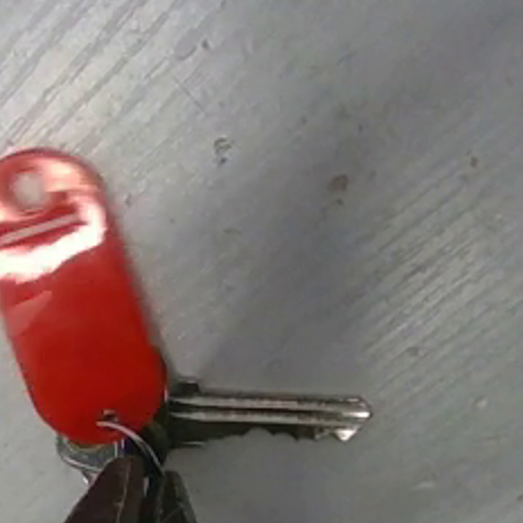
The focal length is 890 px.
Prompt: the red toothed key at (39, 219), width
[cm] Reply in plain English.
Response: Looks like 2.2 cm.

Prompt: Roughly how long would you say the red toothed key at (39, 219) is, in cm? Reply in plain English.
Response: 4.8 cm, roughly.

